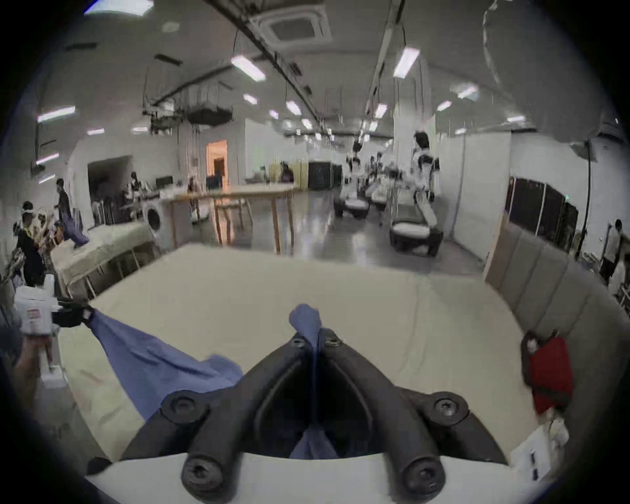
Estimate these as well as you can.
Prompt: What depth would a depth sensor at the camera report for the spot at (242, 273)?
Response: About 0.84 m

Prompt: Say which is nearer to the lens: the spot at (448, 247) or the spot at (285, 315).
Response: The spot at (285, 315)

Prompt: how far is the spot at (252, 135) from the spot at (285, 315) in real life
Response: About 7.47 m

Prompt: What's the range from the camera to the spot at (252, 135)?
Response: About 5.96 m

